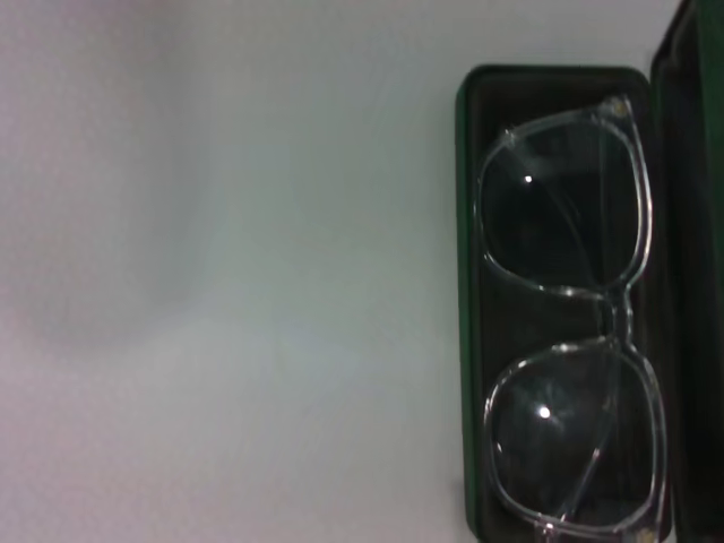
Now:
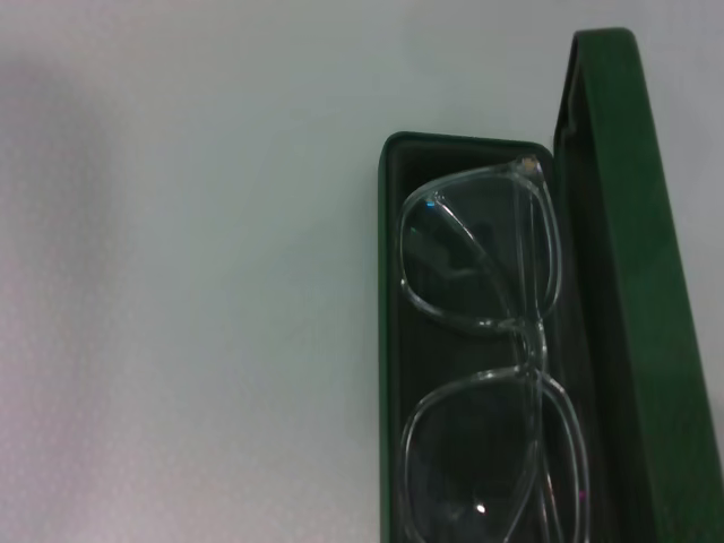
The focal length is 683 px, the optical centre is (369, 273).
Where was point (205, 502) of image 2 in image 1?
[304, 288]
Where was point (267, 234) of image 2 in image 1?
[343, 36]
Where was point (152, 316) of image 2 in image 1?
[240, 122]
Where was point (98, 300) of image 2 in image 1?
[190, 107]
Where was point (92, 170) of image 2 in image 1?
out of view
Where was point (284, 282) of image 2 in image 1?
[362, 86]
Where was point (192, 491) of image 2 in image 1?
[292, 279]
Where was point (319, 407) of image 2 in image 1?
[400, 207]
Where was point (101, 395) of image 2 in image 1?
[204, 196]
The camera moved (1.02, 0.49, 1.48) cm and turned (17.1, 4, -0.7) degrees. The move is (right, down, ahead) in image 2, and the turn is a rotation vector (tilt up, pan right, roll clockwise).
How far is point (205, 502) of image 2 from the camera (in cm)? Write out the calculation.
Match in image 1: (304, 288)
Lens distortion: small
Corrected for the turn = (304, 288) rotated by (-17.1, -4, 0.7) degrees = (249, 500)
Disparity in x = 249 − 205 = 44 px
Pixels from centre = 249 − 369 = -120 px
Depth = (focal length × move right − pixels from centre × move ahead) / disparity = (683 × 1.02 − (-120) × 1.48) / 44 = (696.66 − (-177.6)) / 44 = 874.26 / 44 = 19.9 cm
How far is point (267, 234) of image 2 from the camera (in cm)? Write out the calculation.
Match in image 1: (343, 36)
Lens distortion: small
Corrected for the turn = (343, 36) rotated by (-17.1, -4, 0.7) degrees = (299, 248)
Disparity in x = 299 − 267 = 32 px
Pixels from centre = 299 − 369 = -70 px
Depth = (focal length × move right − pixels from centre × move ahead) / disparity = (683 × 1.02 − (-70) × 1.48) / 32 = (696.66 − (-103.6)) / 32 = 800.26 / 32 = 25.0 cm
